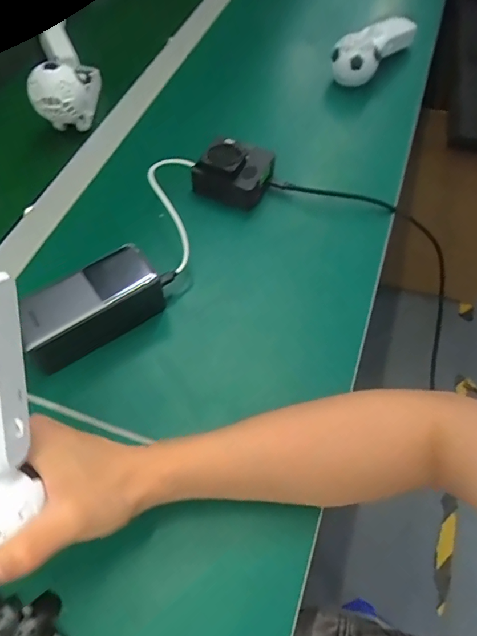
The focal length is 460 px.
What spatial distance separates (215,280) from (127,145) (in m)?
0.211

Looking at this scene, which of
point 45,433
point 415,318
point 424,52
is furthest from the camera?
point 415,318

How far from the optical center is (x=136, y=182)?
54.4cm

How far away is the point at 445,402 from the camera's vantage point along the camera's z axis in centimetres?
33.7

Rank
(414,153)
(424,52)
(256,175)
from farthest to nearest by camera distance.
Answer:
(414,153) > (424,52) > (256,175)

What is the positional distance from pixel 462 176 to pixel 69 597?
118.5 cm

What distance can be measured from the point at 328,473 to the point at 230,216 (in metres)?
0.306

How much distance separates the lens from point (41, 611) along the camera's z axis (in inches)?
12.44

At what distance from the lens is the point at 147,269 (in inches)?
16.87

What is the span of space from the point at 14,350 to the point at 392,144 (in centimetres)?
58.4

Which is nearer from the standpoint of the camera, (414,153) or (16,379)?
(16,379)

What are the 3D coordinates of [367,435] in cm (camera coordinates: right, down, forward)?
(9.7, 8.8, 34.3)

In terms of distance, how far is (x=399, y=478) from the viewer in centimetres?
33.6

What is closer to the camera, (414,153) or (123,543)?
(123,543)

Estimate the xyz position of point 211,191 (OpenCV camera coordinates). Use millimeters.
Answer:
(-31, -145, 524)

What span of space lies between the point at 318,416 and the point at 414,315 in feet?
3.887

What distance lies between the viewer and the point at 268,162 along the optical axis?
528 millimetres

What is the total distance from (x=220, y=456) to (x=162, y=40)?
679mm

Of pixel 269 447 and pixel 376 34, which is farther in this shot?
pixel 376 34

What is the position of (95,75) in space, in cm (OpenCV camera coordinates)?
(-19.7, -33.4, 63.1)

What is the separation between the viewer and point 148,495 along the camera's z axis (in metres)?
0.300

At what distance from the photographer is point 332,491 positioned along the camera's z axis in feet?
1.148

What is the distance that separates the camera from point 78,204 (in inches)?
21.00
